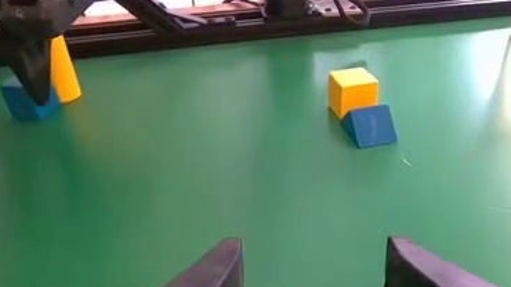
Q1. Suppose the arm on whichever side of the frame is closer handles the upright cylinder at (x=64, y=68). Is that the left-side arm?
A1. Yes.

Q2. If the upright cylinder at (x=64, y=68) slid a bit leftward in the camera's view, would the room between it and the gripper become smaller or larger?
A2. Larger.

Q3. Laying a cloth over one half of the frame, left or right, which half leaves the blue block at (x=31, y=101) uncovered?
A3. Right.

